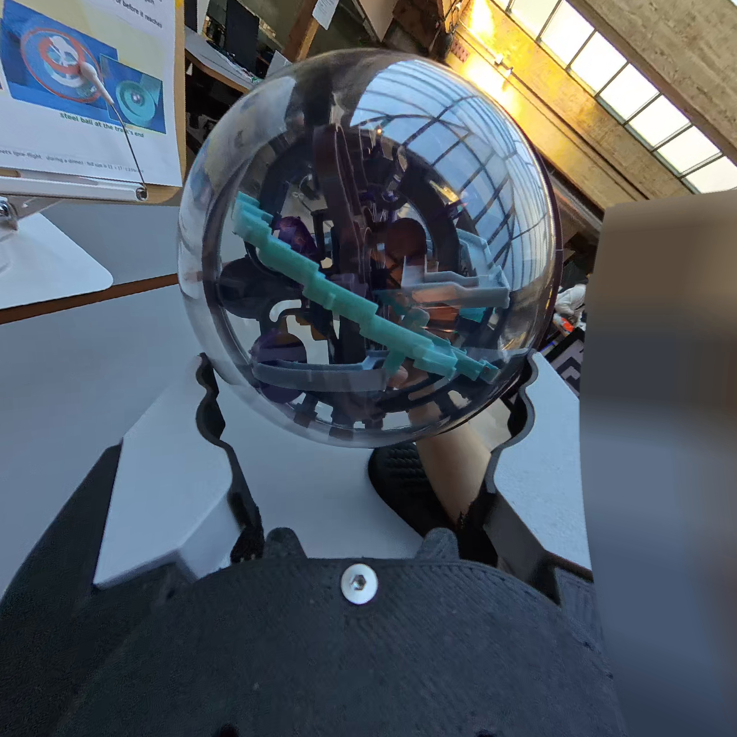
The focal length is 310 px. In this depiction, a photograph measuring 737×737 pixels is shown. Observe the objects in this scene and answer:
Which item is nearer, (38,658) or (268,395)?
(38,658)

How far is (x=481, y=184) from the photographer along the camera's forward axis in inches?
4.04

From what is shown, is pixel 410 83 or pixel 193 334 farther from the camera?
pixel 193 334

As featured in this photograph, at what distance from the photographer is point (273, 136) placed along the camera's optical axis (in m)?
0.100

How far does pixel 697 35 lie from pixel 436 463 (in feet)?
15.821

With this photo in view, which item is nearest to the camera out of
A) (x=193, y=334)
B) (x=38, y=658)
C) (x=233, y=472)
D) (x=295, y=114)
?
(x=38, y=658)

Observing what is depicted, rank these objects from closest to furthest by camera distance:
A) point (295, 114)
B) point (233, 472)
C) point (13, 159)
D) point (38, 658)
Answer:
point (38, 658) < point (233, 472) < point (295, 114) < point (13, 159)

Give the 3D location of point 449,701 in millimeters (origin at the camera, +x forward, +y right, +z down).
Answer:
(39, 10, 42)

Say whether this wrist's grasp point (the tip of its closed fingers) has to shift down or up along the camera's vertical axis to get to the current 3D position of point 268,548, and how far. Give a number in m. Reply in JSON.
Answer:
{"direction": "down", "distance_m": 0.048}

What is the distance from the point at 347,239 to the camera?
0.331 feet

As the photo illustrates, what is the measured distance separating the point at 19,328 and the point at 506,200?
429 mm

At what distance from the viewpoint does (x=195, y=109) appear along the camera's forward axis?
2201mm

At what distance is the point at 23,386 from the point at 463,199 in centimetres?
38.0

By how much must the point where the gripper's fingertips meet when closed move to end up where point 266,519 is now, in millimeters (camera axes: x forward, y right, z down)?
(166, -105, 170)

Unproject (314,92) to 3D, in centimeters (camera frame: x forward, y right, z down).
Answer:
(10.0, -1.7, -8.9)

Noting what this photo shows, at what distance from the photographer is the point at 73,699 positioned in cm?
4.2

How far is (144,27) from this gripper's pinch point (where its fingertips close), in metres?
0.372

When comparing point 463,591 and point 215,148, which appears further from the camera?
point 215,148

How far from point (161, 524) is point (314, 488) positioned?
13.18 inches

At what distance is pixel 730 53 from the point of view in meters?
2.758

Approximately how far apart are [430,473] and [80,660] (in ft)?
1.361

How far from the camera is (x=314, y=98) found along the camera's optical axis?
100 millimetres

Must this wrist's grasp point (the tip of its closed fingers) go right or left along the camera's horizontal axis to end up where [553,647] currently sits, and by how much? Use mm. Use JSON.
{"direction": "right", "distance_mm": 27}

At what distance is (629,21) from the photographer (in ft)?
9.292

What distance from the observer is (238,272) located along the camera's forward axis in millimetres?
105

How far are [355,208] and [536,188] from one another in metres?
0.063

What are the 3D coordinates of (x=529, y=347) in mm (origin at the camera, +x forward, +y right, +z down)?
(115, 60, -8)
